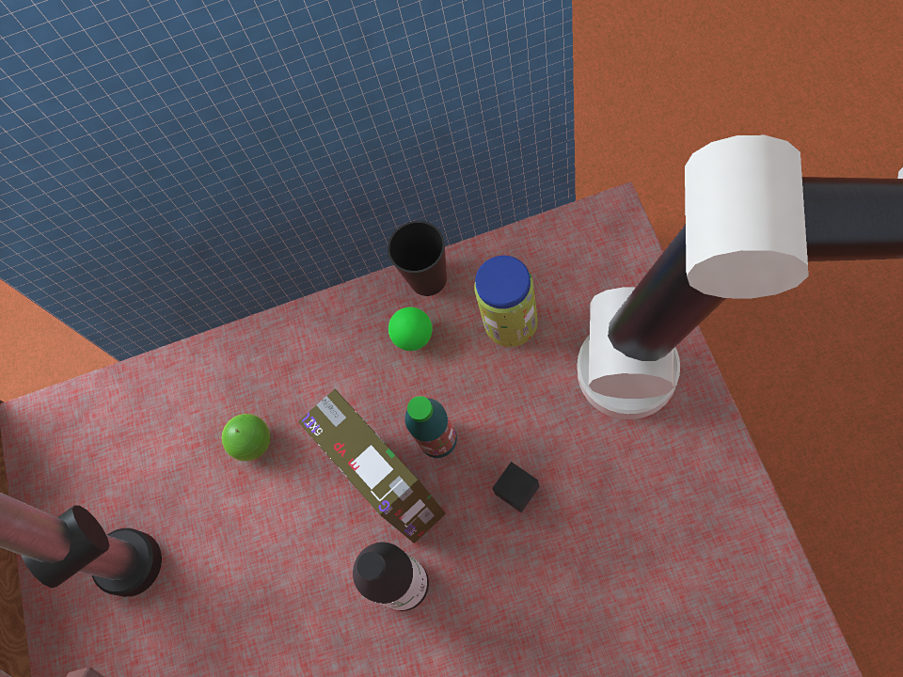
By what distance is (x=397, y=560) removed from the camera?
104.4 cm

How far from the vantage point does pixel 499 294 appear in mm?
1151

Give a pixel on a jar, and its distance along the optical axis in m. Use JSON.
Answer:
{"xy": [506, 300], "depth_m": 1.147}

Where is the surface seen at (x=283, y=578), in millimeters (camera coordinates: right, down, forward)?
(-224, 321, 1212)

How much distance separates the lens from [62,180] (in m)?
1.377

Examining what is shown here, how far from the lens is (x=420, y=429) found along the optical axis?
3.712 ft

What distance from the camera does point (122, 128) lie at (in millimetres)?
1317

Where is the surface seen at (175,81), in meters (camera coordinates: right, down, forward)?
(-0.386, -0.359, 1.266)

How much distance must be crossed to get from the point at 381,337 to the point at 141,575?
0.458m

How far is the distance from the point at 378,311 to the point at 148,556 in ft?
1.513

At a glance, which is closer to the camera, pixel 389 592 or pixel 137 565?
pixel 389 592

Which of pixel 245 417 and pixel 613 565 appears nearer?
pixel 613 565

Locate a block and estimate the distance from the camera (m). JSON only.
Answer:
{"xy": [515, 487], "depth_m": 1.170}

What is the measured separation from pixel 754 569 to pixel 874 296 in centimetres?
109.3

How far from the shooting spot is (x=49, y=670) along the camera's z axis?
1210 millimetres

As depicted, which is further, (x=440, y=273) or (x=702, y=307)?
(x=440, y=273)

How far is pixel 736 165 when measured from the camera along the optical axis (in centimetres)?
78.9

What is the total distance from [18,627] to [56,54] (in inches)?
29.91

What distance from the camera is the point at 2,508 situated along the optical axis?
3.101 feet
